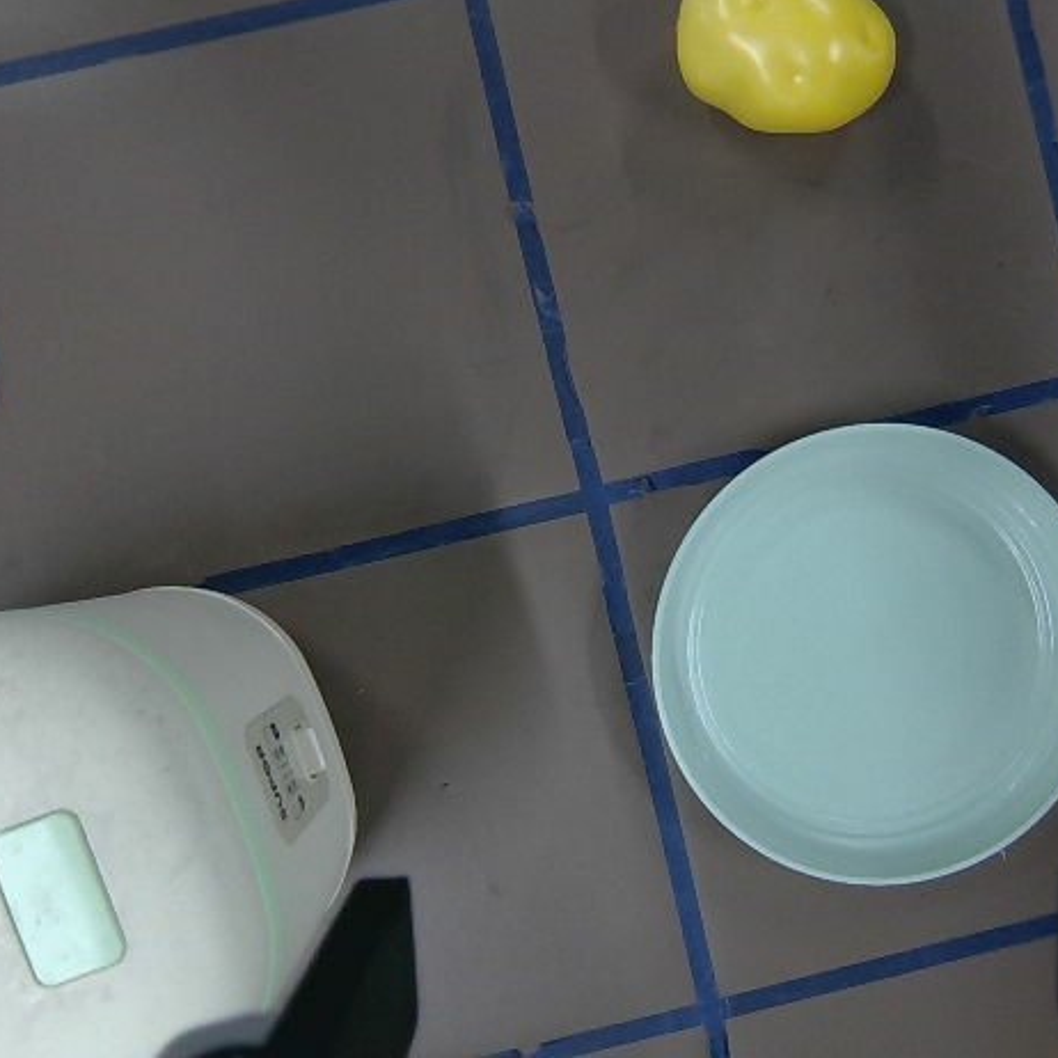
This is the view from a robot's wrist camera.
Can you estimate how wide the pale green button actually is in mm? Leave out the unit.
26
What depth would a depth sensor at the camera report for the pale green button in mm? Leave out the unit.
286
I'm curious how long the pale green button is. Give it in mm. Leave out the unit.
44
